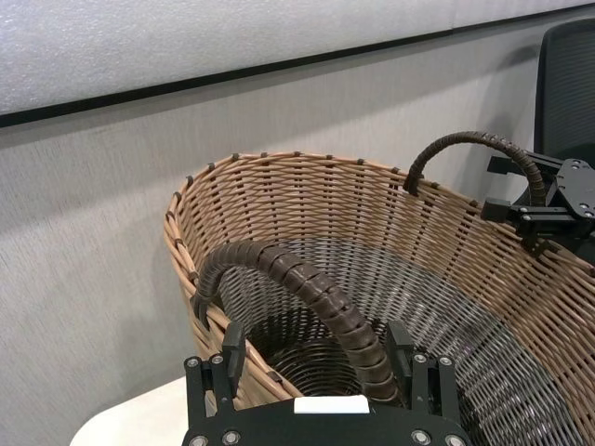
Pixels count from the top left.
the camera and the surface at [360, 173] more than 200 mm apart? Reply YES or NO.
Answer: YES
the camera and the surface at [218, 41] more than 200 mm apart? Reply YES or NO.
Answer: YES
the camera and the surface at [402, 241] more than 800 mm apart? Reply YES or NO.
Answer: NO
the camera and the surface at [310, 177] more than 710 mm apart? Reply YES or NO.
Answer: NO
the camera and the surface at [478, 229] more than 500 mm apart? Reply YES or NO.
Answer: NO
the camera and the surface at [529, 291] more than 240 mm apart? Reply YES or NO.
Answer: YES
